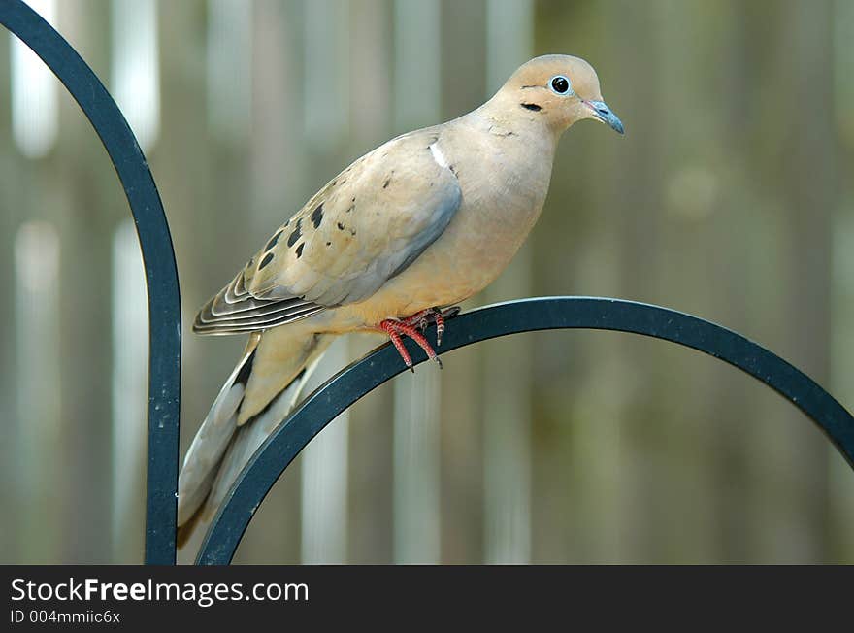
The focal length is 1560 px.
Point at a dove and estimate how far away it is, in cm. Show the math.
Pixel: (383, 256)
Edges: (178, 501), (585, 62)
Size in pixels = √((585 - 178)² + (501 - 62)²) = 599 px
Physical size ≈ 26.0 cm
Distance = focal length · physical size / size in pixels = 1560 · 26.0 / 599 = 67.7 cm
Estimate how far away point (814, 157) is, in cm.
90.5
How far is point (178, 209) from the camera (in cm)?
89.5
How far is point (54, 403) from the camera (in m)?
0.899
